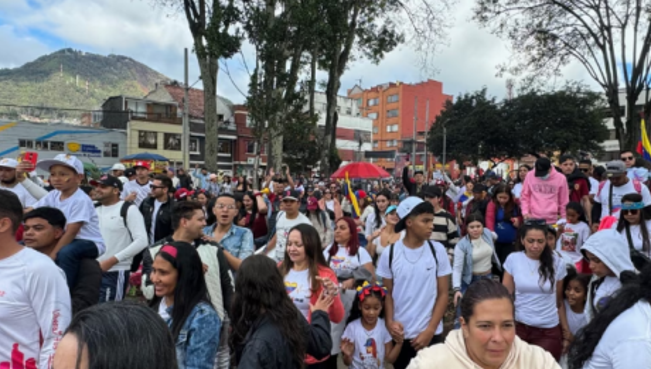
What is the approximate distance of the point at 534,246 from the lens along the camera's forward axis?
160 inches

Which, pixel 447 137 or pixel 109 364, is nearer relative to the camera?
pixel 109 364

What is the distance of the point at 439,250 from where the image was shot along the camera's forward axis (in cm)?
391

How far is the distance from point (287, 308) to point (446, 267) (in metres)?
1.77

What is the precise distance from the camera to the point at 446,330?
250 inches

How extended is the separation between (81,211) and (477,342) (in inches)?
173

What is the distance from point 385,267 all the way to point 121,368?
9.38ft

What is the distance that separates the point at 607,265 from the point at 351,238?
102 inches

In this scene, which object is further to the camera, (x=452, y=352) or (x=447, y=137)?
(x=447, y=137)

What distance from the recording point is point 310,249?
3872mm

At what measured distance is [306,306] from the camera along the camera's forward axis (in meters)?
3.78

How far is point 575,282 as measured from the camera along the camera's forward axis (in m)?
4.01

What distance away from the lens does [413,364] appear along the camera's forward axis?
197 cm

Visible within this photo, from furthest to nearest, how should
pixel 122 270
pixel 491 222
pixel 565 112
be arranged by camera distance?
pixel 565 112 → pixel 491 222 → pixel 122 270

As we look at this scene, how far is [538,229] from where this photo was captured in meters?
4.06

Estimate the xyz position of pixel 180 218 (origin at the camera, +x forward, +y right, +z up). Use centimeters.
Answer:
(413, -119, -29)

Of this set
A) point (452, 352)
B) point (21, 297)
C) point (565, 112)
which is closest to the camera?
point (452, 352)

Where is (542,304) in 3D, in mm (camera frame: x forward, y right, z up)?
(3989, 1932, -1066)

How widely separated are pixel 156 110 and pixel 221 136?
6960 millimetres

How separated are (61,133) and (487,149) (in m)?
36.0

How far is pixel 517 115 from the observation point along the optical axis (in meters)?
37.7

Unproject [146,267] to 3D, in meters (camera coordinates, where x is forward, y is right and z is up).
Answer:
(3.93, -1.39, -0.66)

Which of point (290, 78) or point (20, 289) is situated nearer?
point (20, 289)
